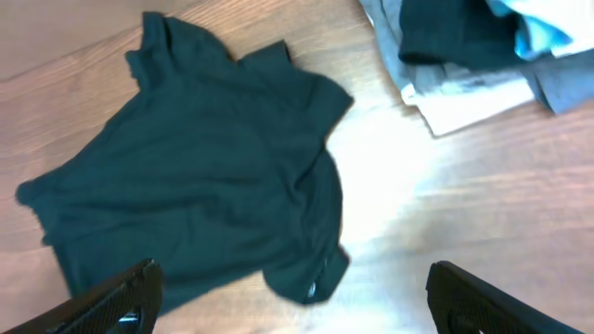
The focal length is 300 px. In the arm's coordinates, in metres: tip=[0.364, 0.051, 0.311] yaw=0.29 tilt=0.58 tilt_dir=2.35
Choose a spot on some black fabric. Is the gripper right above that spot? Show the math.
Black fabric: at (455, 32)
Spot straight below the gripper: (365, 209)
Gap right in the picture: about 0.087 m
Gap up in the picture: about 0.163 m
Picture right, in the arm's axes = (cos(yaw), sin(yaw)) = (cos(0.29), sin(0.29)) = (0.958, 0.286)
Picture up, in the arm's axes = (-sin(yaw), cos(yaw)) = (-0.286, 0.958)
Move = gap right * picture right + gap up * picture up = 0.087 * (0.958, 0.286) + 0.163 * (-0.286, 0.958) = (0.037, 0.181) m
New position = tip + move = (0.364, 0.051) + (0.037, 0.181) = (0.401, 0.232) m
Length of the move = sqrt(0.037^2 + 0.181^2) = 0.185 m
Lined up (within 0.02 m)? 0.185 >= 0.02, so no
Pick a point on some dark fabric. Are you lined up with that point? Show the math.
Dark fabric: at (199, 189)
Spot straight below the gripper: (365, 209)
Gap right in the picture: about -0.259 m
Gap up in the picture: about 0.025 m
Picture right, in the arm's axes = (cos(yaw), sin(yaw)) = (cos(0.29), sin(0.29)) = (0.958, 0.286)
Picture up, in the arm's axes = (-sin(yaw), cos(yaw)) = (-0.286, 0.958)
Move = gap right * picture right + gap up * picture up = -0.259 * (0.958, 0.286) + 0.025 * (-0.286, 0.958) = (-0.255, -0.050) m
New position = tip + move = (0.364, 0.051) + (-0.255, -0.050) = (0.109, 0.001) m
Length of the move = sqrt((-0.255)^2 + (-0.050)^2) = 0.260 m
Lined up (within 0.02 m)? 0.260 >= 0.02, so no
